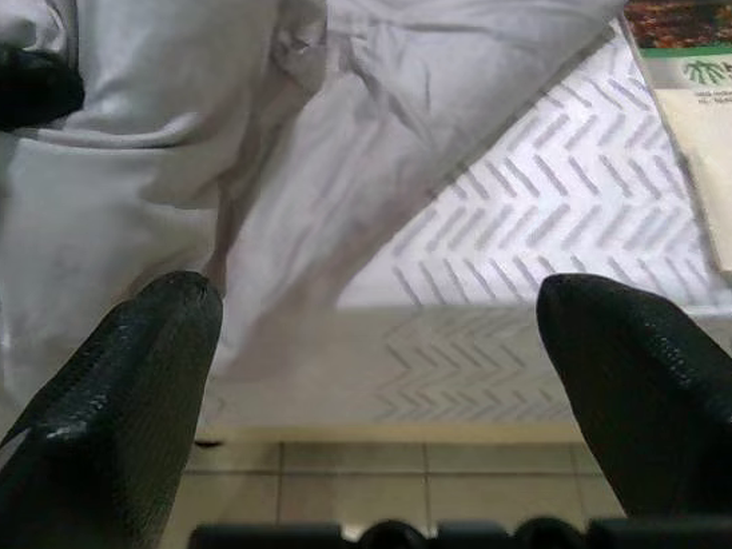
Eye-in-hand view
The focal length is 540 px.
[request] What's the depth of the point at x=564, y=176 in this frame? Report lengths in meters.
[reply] 0.322m
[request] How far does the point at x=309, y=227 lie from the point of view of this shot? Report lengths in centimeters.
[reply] 27.5cm
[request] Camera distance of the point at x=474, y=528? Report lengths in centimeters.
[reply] 5.6cm
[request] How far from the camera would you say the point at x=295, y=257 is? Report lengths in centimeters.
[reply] 27.5cm
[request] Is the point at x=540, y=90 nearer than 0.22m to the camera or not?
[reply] nope
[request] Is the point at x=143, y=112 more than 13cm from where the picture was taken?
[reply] yep
